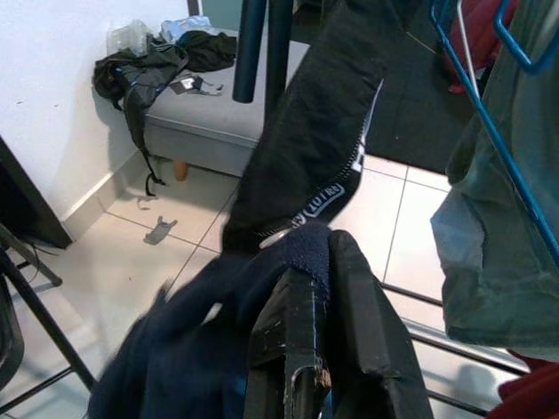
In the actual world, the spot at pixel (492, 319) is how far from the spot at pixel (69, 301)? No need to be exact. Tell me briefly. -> Close to 0.94 m.
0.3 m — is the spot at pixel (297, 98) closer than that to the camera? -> Yes.
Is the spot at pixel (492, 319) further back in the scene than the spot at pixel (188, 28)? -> No.
